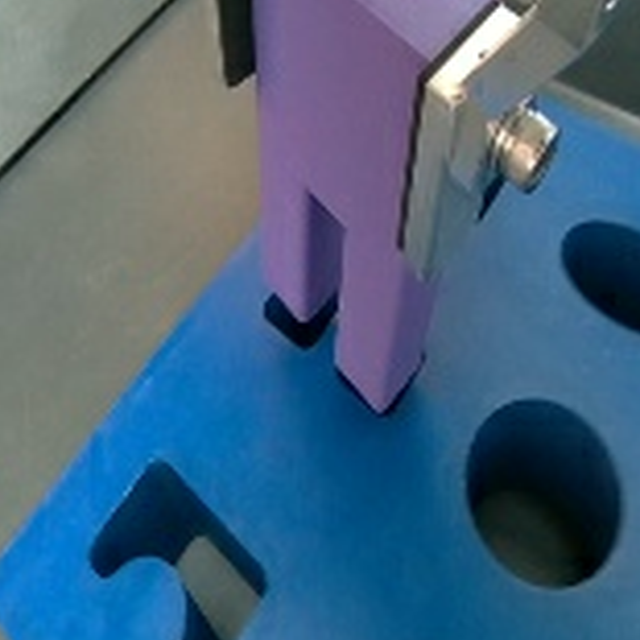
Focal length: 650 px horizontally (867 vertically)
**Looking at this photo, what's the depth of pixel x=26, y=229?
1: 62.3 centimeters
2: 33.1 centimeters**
2

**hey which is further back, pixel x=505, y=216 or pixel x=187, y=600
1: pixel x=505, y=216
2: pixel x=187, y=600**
1

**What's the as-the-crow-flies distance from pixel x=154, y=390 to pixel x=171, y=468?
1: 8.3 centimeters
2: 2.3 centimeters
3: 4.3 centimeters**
2

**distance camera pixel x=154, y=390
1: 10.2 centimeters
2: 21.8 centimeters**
2

